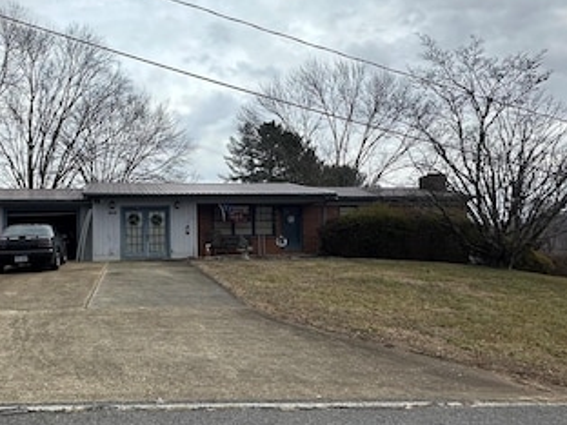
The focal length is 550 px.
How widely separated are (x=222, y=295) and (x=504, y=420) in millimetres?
7674

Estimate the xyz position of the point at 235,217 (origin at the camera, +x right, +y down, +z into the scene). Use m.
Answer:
(-2.12, 0.22, 23.20)

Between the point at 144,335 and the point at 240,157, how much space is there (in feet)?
119

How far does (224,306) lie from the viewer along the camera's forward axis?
10.5m

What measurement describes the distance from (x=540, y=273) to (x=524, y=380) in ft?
58.0

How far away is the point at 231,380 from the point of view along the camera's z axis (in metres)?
5.65

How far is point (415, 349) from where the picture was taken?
7763mm

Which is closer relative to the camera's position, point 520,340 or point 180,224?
point 520,340

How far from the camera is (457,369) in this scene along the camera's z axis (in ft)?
22.5

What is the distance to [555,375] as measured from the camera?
697 cm

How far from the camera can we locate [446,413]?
4.98 metres

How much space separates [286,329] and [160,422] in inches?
179

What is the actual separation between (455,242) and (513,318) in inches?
490

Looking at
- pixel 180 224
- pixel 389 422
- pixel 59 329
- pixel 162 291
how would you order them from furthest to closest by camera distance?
1. pixel 180 224
2. pixel 162 291
3. pixel 59 329
4. pixel 389 422

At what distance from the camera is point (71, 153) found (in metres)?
35.2

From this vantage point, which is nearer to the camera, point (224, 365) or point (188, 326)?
point (224, 365)

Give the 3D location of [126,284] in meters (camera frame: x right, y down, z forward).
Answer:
(-3.92, 1.80, 13.22)

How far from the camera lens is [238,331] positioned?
8273 millimetres

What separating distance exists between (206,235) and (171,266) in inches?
171

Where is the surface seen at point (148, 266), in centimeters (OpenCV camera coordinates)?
(-468, 186, 1839)

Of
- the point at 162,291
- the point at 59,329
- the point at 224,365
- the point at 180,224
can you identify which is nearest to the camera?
the point at 224,365

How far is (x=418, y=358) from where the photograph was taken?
7275 millimetres

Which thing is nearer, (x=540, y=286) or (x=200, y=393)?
(x=200, y=393)
